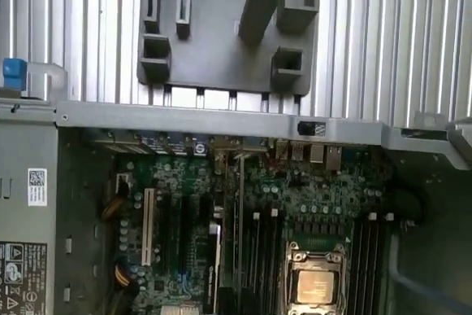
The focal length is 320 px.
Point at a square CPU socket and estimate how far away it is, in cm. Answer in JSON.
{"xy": [315, 285], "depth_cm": 37.4}
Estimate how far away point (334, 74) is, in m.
0.39
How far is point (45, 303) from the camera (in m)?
0.22
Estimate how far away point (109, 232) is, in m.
0.35
